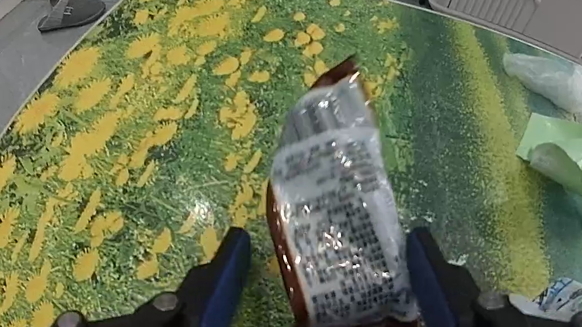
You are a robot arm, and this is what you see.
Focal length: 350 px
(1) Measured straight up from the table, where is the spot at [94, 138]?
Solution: around 0.0 centimeters
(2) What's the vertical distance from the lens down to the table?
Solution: around 13.2 centimeters
